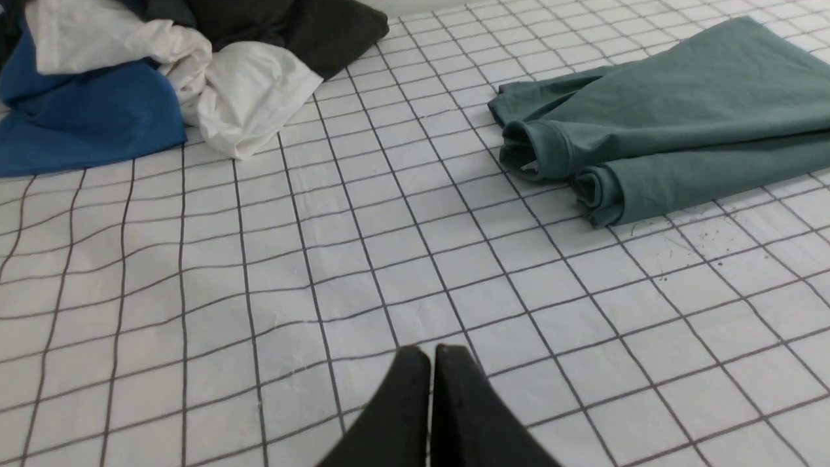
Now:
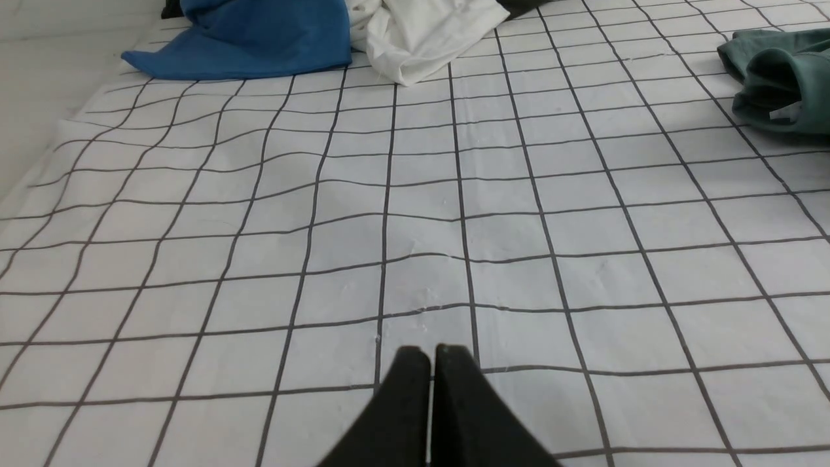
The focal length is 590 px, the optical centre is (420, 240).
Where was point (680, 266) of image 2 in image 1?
[472, 298]
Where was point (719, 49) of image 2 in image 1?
[488, 104]
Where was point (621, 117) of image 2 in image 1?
[422, 174]
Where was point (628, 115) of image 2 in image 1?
[428, 171]
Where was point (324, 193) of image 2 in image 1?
[189, 281]
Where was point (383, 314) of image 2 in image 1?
[260, 382]
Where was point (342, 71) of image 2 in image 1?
[180, 149]
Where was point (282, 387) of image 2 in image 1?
[188, 463]
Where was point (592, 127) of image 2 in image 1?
[402, 185]
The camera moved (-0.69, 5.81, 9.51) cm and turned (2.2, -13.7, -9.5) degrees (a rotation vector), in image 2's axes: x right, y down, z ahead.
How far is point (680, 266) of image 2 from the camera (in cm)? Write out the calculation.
In image 1: (472, 298)
Lens distortion: small
Corrected for the turn = (472, 298) rotated by (-2.2, 13.7, 9.5) degrees = (607, 345)
Disparity in y = 345 - 266 = 79 px
Pixels from centre = 345 - 240 = 105 px
Depth = (focal length * move down - pixels from centre * move ahead) / disparity = (590 * 5.81 - 105 * 9.51) / 79 = (3427.9 - 998.55) / 79 = 2429.35 / 79 = 30.8 cm
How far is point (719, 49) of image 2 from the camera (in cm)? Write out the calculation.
In image 1: (488, 104)
Lens distortion: small
Corrected for the turn = (488, 104) rotated by (-2.2, 13.7, 9.5) degrees = (658, 146)
Disparity in y = 146 - 49 = 97 px
Pixels from centre = 146 - 240 = -94 px
Depth = (focal length * move down - pixels from centre * move ahead) / disparity = (590 * 5.81 - (-94) * 9.51) / 97 = (3427.9 - (-893.94)) / 97 = 4321.84 / 97 = 44.6 cm
